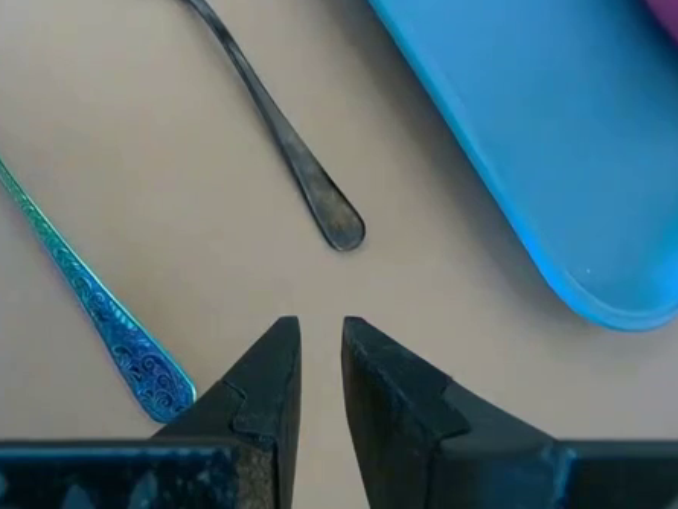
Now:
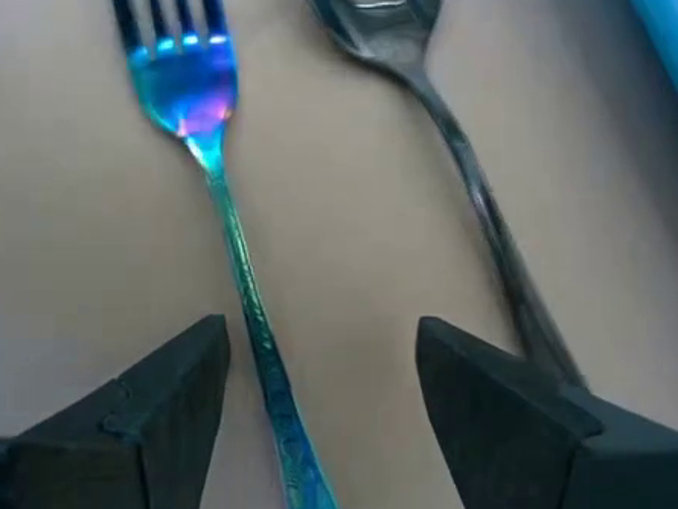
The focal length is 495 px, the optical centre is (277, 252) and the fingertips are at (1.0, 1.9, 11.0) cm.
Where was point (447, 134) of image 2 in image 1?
[220, 37]
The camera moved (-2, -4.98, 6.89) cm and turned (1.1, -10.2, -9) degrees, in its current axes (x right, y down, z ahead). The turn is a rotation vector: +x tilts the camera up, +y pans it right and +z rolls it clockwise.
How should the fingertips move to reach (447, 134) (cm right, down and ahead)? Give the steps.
Match in image 1: (220, 37)
Lens distortion: small
Corrected for the turn = (220, 37) rotated by (-1.1, 10.2, 9) degrees = (342, 49)
Parallax in x = 342 − 447 = -105 px
Pixels from centre = 342 − 277 = 65 px
Depth = (focal length × move right − pixels from centre × move ahead) ÷ parallax = (495 × (-2) − 65 × 6.89) ÷ (-105) = (-990 − 447.85) ÷ (-105) = -1437.85 ÷ (-105) = 13.7 cm
Right of the camera = (x − centre x) × depth ÷ focal length = (447 − 277) × 13.7 ÷ 495 = 4.7 cm
Down from the camera = (y − centre y) × depth ÷ focal length = (134 − 252) × 13.7 ÷ 495 = -3.3 cm
From the fingertips = (right, down, depth) − fingertips = (4.7, -3.3, 13.7) − (1.0, 1.9, 11.0) = (3.7, -5.2, 2.7) cm
Would closing now pinch that exact spot? no
